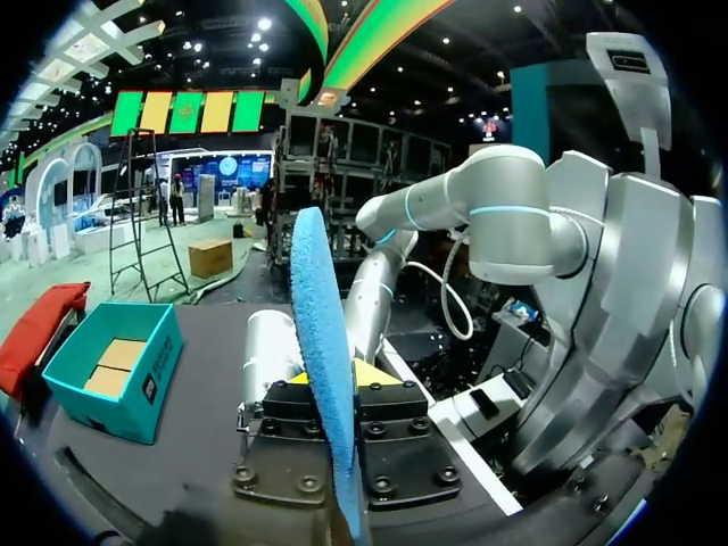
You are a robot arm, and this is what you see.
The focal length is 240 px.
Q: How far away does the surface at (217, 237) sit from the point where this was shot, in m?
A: Roughly 4.553 m.
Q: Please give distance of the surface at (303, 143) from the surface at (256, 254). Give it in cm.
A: Best guess: 265.6 cm.
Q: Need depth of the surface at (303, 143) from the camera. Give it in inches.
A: I'd estimate 74.2 in.
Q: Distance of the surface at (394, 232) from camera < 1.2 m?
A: Yes
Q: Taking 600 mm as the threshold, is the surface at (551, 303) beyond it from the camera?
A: No
